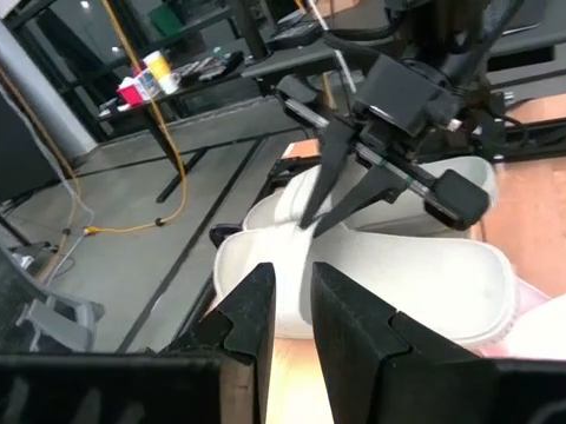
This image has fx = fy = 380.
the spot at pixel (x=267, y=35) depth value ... 111.7 cm
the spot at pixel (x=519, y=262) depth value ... 47.6 cm
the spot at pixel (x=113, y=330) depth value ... 200.1 cm
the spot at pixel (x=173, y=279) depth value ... 214.9 cm
